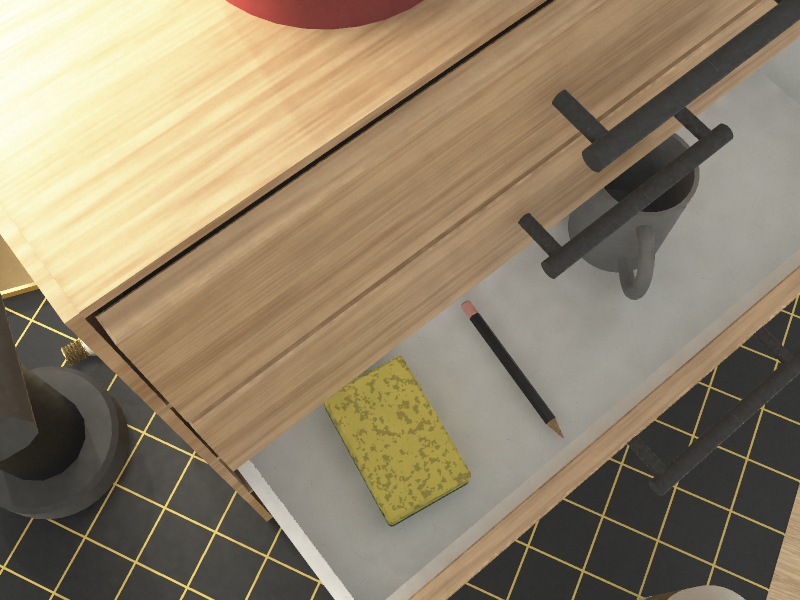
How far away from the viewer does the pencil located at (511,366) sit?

601 millimeters

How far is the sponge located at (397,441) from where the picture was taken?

566 millimeters

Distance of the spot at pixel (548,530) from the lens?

687 millimeters

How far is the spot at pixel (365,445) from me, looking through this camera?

565 millimeters

